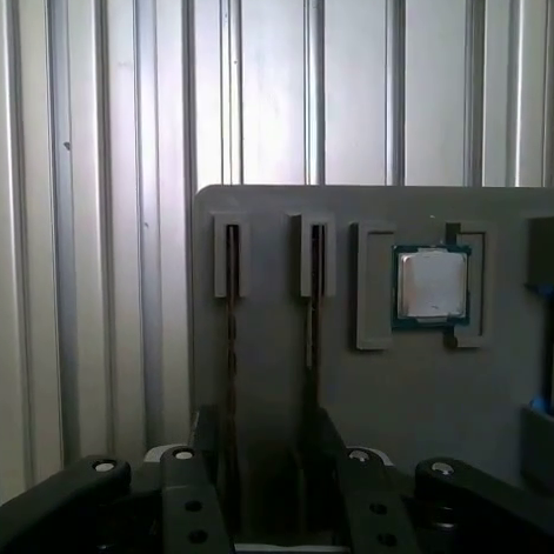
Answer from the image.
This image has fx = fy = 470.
Prompt: would the small square silver processor chip at (433, 274) be more than 16 mm across
(yes/no)
Response: yes

Prompt: Range to the small square silver processor chip at (433, 274), in mm? Tell me briefly.
Response: The small square silver processor chip at (433, 274) lies at roughly 206 mm from the camera.

